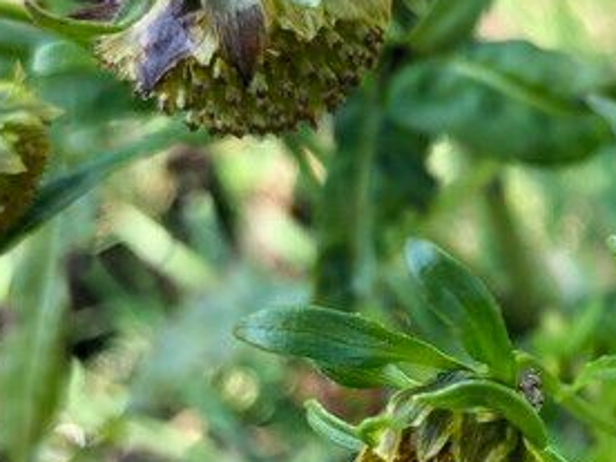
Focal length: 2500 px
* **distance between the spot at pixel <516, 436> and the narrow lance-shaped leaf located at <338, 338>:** 16 millimeters.
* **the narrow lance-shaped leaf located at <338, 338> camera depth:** 184 millimeters.
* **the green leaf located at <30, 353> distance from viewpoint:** 229 millimeters.
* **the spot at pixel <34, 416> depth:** 229 millimeters.
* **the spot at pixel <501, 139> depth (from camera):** 228 millimeters.
